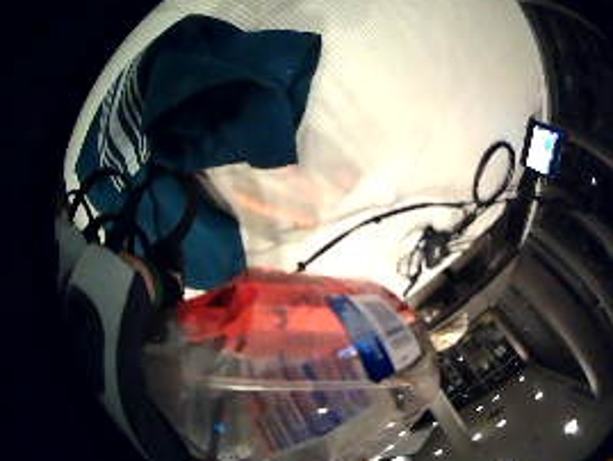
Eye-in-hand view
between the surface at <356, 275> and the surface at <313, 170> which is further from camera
The surface at <356, 275>.
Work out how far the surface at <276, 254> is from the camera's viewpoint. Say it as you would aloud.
Twenty-eight centimetres.
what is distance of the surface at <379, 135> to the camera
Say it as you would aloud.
Nineteen centimetres.
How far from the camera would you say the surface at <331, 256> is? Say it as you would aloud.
Thirty centimetres.
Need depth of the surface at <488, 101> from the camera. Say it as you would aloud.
Fourteen centimetres.
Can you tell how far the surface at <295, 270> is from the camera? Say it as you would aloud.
Thirty centimetres.
